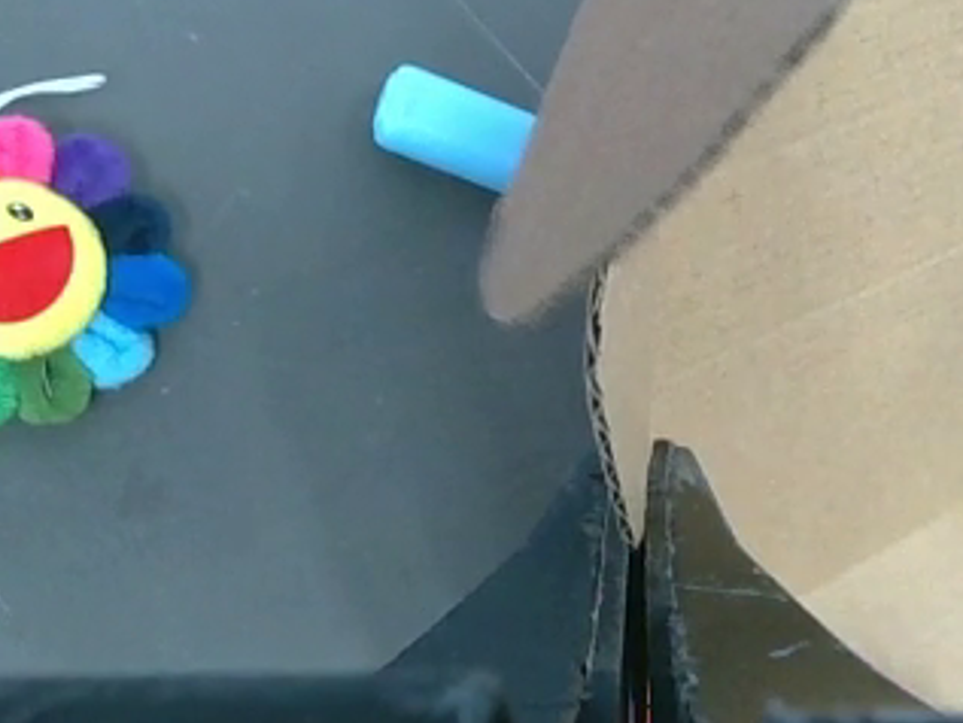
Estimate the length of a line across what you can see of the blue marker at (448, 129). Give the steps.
True size ≈ 2.3 cm
Opposite edges: (433, 169), (465, 90)
Size in pixels = √((465 - 433)² + (169 - 90)²) = 85 px
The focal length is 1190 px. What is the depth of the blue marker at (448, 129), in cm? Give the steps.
Distance = focal length · true size / size in pixels = 1190 · 2.3 / 85 = 32.2 cm
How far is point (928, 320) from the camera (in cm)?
21.7
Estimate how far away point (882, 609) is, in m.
0.342
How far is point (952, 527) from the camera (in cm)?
35.8
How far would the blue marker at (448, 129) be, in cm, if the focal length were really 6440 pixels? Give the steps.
Distance = focal length · true size / size in pixels = 6440 · 2.3 / 85 = 174.3 cm
